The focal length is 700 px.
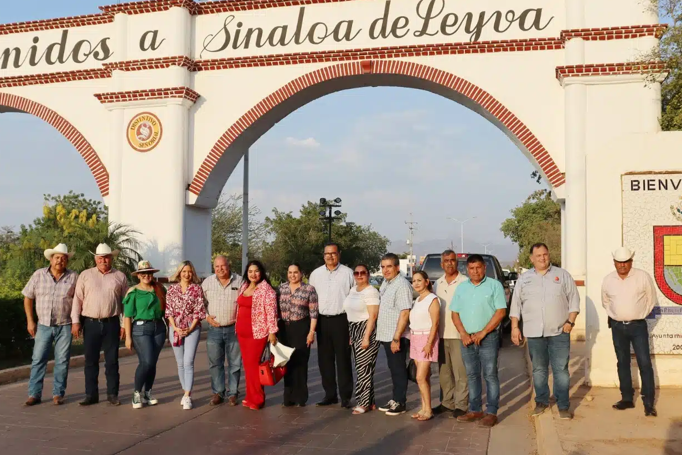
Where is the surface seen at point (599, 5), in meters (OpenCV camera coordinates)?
(4.69, -4.01, 12.86)

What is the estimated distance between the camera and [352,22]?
14176 millimetres

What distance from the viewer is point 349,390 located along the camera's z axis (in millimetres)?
7634

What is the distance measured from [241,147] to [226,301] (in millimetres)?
8003

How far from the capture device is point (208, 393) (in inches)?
340

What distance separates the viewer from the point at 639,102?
12583mm

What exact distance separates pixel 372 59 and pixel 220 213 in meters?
30.9

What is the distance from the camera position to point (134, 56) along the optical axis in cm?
1510

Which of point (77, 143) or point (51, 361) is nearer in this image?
point (51, 361)

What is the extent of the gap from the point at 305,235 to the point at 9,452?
33.2 meters

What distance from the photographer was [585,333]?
8083mm

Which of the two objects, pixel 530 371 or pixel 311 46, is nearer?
pixel 530 371

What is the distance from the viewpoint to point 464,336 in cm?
687

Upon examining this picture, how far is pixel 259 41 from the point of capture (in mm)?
14683

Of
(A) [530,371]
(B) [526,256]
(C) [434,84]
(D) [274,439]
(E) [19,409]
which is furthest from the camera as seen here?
(B) [526,256]

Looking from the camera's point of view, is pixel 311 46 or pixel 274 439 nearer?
pixel 274 439

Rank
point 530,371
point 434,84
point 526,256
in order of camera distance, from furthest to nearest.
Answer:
point 526,256 → point 434,84 → point 530,371

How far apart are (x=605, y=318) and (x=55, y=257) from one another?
636 centimetres

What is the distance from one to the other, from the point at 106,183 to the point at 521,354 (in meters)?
9.46

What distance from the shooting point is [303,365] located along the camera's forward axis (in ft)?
25.7

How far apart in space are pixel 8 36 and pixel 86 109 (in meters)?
2.85

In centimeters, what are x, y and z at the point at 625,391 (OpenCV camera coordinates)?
(285, 164, 696)

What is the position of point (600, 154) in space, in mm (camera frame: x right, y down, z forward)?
(3008, -844, 8148)
